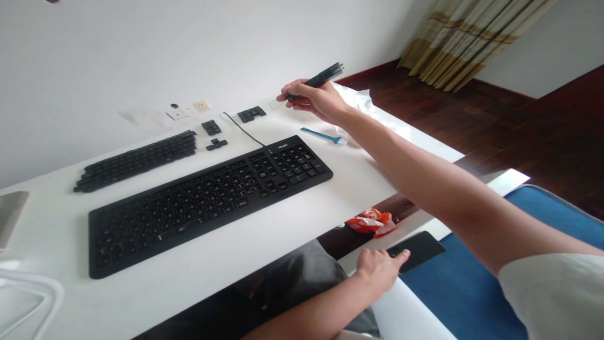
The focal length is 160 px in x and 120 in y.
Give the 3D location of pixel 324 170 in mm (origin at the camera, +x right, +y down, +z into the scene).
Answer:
(40, 0, 294)

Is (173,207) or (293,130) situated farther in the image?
(293,130)

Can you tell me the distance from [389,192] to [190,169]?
383 millimetres

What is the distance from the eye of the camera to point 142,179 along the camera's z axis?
0.984 ft

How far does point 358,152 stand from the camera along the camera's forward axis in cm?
33.1

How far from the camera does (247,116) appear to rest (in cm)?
38.8

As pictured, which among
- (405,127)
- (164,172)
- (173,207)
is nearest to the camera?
(173,207)

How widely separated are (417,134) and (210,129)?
47.8 centimetres

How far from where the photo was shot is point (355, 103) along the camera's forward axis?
1.332ft

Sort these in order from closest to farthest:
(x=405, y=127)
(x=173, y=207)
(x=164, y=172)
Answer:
1. (x=173, y=207)
2. (x=164, y=172)
3. (x=405, y=127)

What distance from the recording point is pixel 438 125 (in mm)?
1294

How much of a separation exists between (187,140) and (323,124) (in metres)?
0.328

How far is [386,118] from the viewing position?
0.370 metres

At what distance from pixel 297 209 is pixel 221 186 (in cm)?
15.2

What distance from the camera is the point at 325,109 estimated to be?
0.275 metres

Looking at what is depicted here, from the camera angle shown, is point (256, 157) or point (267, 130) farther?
point (267, 130)

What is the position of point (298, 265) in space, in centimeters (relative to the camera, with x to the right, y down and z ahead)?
(-1.0, 29.1, 36.8)

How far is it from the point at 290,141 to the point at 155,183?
28.7cm

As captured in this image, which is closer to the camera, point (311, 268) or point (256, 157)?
point (256, 157)

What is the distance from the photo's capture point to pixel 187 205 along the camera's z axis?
10.54 inches

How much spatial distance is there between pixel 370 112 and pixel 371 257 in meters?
0.456

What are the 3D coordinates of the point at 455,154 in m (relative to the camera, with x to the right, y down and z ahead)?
(0.301, -0.042, 0.324)

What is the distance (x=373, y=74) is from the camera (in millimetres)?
1773
